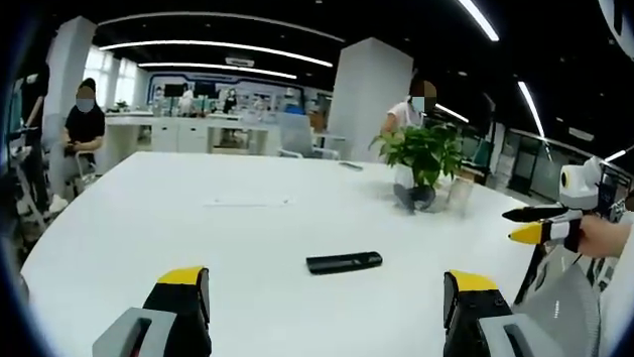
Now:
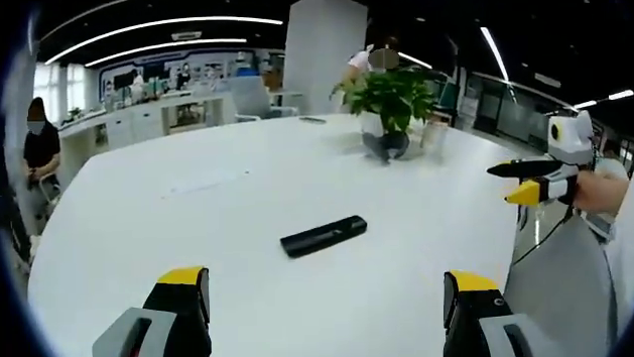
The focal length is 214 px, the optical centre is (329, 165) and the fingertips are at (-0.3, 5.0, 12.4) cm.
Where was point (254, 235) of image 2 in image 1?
[283, 253]
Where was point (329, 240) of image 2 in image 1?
[348, 267]
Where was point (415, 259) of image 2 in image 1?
[421, 294]
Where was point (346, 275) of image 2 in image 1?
[357, 297]
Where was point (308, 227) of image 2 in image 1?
[332, 254]
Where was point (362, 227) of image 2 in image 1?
[378, 262]
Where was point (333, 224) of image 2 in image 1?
[353, 255]
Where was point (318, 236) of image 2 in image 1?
[339, 262]
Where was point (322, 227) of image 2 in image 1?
[344, 256]
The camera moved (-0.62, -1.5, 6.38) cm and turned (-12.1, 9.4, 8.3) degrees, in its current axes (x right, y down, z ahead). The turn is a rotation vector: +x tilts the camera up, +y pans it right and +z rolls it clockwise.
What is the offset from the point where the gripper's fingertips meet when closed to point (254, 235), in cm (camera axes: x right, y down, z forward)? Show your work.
Same point in image 1: (283, 253)
Lens distortion: too large to triangulate
Estimated depth ≈ 32.6 cm
Right of the camera ≈ -12.4 cm
Down from the camera ≈ 11.6 cm
From the fingertips = (right, down, depth) − fingertips = (-12.4, 11.6, 32.6) − (-0.3, 5.0, 12.4) = (-12.1, 6.6, 20.2) cm
Would the fingertips close on that exact spot? no
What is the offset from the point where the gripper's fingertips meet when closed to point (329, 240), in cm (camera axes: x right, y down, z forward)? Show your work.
Same point in image 1: (348, 267)
Lens distortion: too large to triangulate
Estimated depth ≈ 32.3 cm
Right of the camera ≈ -0.1 cm
Down from the camera ≈ 11.8 cm
From the fingertips = (right, down, depth) − fingertips = (-0.1, 11.8, 32.3) − (-0.3, 5.0, 12.4) = (0.2, 6.8, 19.9) cm
Would the fingertips close on that exact spot? no
